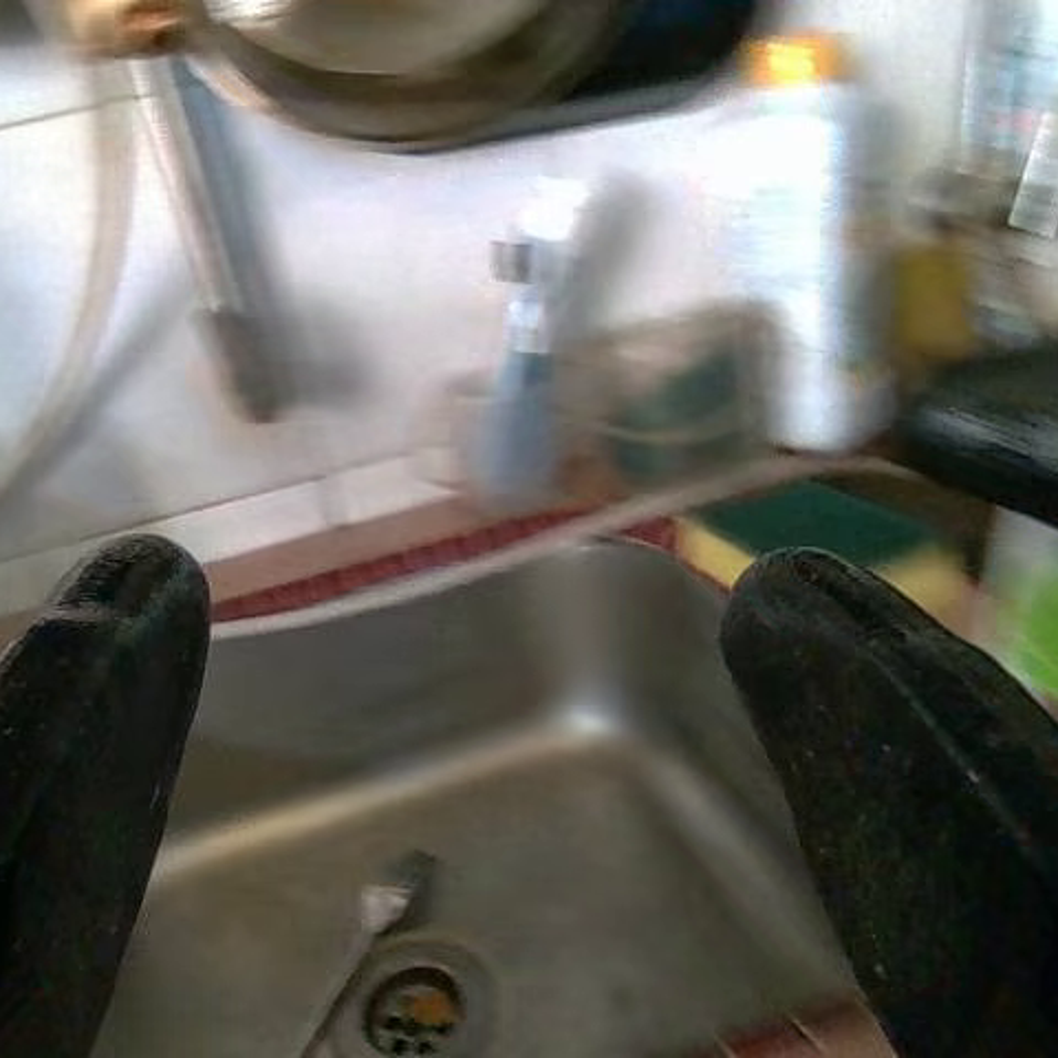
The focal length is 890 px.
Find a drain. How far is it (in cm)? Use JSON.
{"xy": [424, 997], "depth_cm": 44.8}
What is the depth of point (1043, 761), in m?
0.063
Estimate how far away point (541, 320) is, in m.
0.502
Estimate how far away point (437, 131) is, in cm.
48.9
